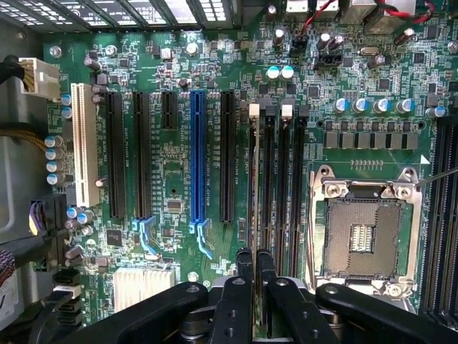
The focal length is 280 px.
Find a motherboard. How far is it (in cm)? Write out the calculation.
Pixel: (201, 145)
Edges: (48, 170), (447, 155)
Apparent span = sqrt((447 - 48)^2 + (170 - 155)^2) = 399 px
Physical span ≈ 27.6 cm
Distance = focal length * physical span / apparent span = 280 * 27.6 / 399 = 19.4 cm
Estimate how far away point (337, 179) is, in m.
0.193
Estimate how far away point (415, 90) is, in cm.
18.4
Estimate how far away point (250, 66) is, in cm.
19.2
